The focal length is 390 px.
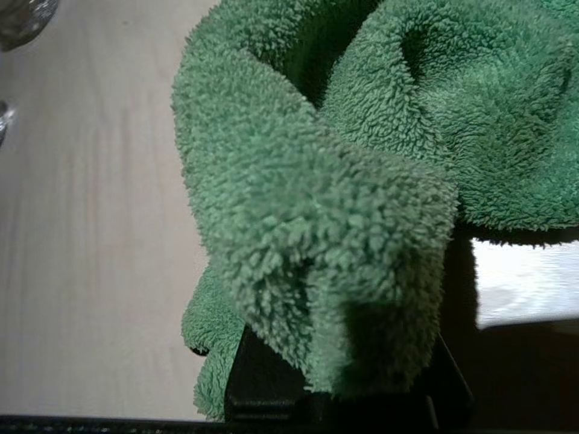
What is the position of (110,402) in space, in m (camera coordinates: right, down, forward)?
(-0.079, 0.083, 0.171)

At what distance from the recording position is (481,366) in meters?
0.107

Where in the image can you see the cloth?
(361,180)

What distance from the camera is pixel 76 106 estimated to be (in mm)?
240

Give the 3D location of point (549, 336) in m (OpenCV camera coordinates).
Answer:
(0.068, 0.031, 0.101)

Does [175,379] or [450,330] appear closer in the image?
[450,330]

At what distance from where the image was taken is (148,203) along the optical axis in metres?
0.188

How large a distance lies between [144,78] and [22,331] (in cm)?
15.5

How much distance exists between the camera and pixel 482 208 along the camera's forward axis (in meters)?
0.105

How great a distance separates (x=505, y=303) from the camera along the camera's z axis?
107 millimetres

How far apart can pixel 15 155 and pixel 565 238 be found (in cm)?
30.8

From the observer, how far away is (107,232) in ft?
0.649

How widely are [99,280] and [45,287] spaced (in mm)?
45

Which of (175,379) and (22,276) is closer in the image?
(175,379)

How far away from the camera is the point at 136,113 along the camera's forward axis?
20.9 centimetres

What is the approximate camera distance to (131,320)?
17.6 cm

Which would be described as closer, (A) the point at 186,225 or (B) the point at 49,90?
(A) the point at 186,225

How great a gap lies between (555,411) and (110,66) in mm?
260
